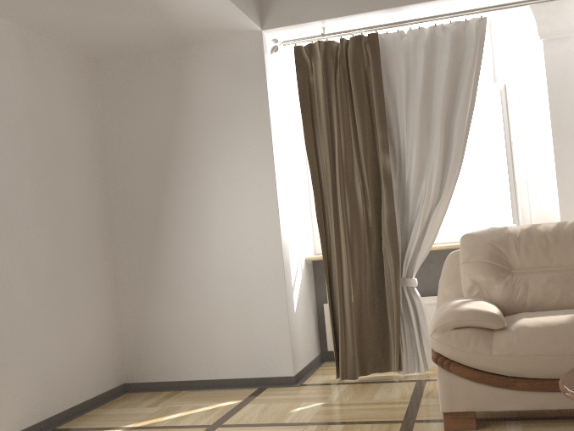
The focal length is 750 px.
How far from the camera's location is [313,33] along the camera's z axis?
5091 mm

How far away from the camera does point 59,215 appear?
450 cm

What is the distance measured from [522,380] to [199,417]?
69.1 inches

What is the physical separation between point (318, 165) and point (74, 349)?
6.34ft

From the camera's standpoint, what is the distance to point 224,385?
16.2ft

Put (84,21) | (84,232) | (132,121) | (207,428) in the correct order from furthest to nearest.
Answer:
(132,121) → (84,232) → (84,21) → (207,428)

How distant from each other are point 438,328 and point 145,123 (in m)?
2.60

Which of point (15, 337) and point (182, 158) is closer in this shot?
point (15, 337)

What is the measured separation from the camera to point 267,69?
4.93m

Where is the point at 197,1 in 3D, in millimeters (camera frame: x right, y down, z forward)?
(-501, -1190, 4189)

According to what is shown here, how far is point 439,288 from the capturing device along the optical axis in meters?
4.16

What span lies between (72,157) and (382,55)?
2089 millimetres

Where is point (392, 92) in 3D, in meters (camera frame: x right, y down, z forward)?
(0.67, -0.79, 4.89)

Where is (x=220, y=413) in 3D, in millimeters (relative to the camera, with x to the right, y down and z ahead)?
(-375, 1109, 4179)

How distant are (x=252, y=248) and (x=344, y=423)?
4.98 feet

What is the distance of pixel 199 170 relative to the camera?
196 inches

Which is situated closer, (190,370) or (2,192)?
(2,192)

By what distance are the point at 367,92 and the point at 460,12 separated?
0.74m

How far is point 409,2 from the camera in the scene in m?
4.68

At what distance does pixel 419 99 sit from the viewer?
4.81 metres

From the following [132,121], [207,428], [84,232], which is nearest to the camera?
[207,428]

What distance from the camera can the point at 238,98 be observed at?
4.93 m

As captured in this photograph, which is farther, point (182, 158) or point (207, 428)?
point (182, 158)
